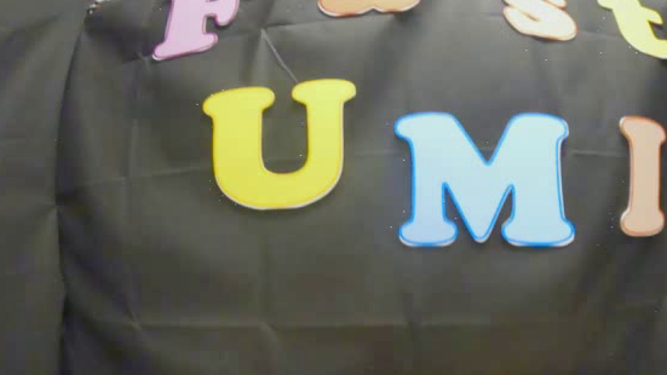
Quick one: depth of pixel [288, 267]? I need it in millimeters.
I'd say 748 mm.
Estimate the distance that separates pixel [372, 168] and pixel [318, 276]. I need it in millimeters.
They're about 263 mm apart.
From where this photo was taken, how far away is pixel [102, 50]? I need it in millimeters.
The camera is 862 mm from pixel [102, 50].
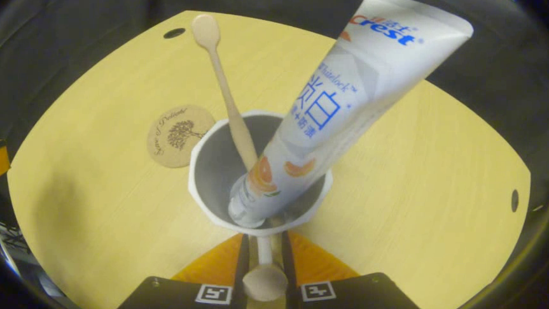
Quick one: depth of the cup @ [215, 168]? I need it in millimeters.
I'd say 135 mm.
Estimate the distance that separates the coaster @ [180, 126] and the desk @ [427, 162]. I need it in millimeters.
They're about 332 mm apart.
From where this photo was taken, how far away is pixel [180, 211]? I need it in millimeters.
The camera is 190 mm from pixel [180, 211].
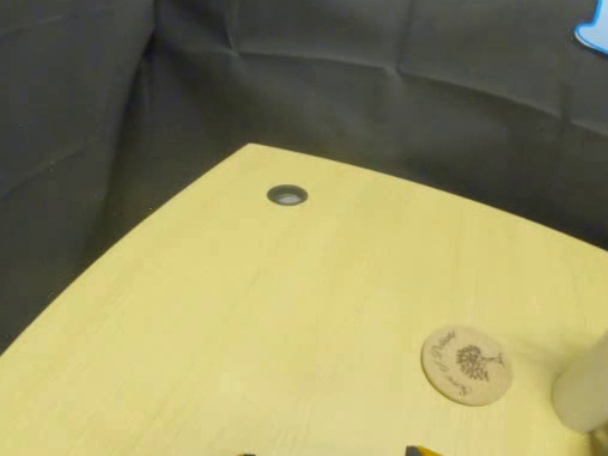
Quick one: depth of the coaster @ [466, 365]? I need it in millimeters.
I'd say 301 mm.
Estimate the distance that separates the coaster @ [466, 365] and pixel [196, 154]. I need it in millimeters.
They're about 739 mm apart.
From where this photo was taken, how far away is pixel [480, 176]? I need it in millimeters.
The camera is 613 mm from pixel [480, 176].
